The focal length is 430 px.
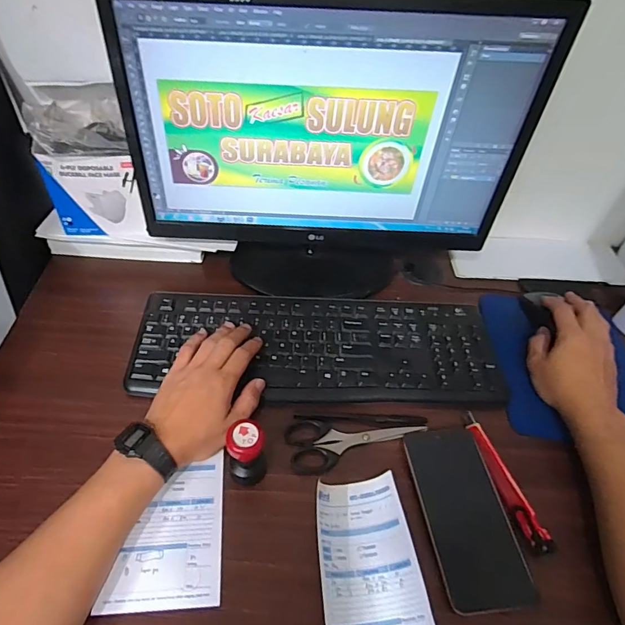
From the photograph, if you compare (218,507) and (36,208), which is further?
(36,208)

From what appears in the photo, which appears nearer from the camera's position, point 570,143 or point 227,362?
point 227,362

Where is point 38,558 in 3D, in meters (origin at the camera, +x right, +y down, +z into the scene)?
(-0.211, 0.189, 0.314)

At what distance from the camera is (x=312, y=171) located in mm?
496

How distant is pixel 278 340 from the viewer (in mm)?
524

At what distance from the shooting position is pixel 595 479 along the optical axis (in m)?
0.434

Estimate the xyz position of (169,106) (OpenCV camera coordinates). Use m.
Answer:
(-0.150, -0.216, 0.438)

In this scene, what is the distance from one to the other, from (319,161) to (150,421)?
1.103 feet

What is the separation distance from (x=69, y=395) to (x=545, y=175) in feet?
2.420

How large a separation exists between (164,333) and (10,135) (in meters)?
0.327

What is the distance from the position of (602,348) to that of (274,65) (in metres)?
0.475

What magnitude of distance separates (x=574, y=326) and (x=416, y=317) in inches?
6.97

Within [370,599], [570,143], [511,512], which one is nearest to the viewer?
[370,599]

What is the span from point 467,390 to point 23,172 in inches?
25.09

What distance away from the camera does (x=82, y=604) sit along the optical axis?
1.056 feet

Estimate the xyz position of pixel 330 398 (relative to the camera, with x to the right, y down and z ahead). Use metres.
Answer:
(0.019, 0.097, 0.485)

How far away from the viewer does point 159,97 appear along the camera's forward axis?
0.433 metres

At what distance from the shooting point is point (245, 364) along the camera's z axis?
0.454 m

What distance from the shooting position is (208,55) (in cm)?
41.3

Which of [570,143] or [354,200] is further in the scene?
[570,143]

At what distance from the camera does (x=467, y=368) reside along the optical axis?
52.2cm

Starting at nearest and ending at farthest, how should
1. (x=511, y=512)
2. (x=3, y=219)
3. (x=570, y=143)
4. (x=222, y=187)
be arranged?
1. (x=511, y=512)
2. (x=222, y=187)
3. (x=3, y=219)
4. (x=570, y=143)

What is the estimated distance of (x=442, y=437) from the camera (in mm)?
471
